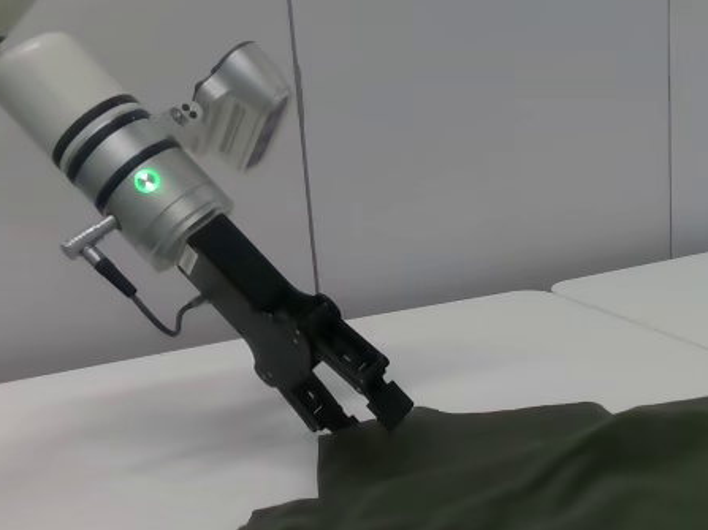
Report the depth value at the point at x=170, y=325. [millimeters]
~862 millimeters

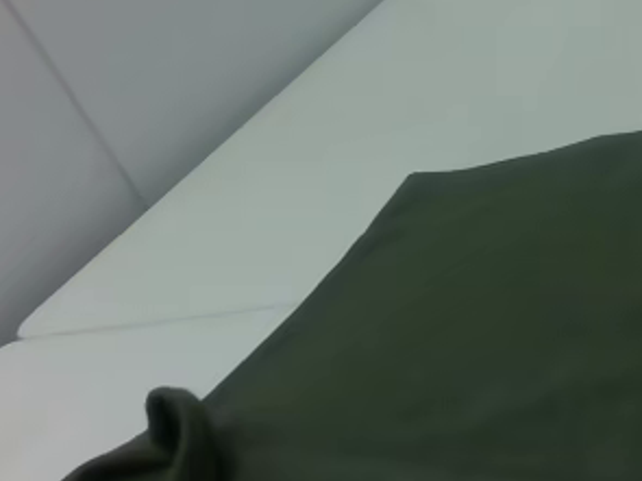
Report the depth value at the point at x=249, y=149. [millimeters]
~1094 millimeters

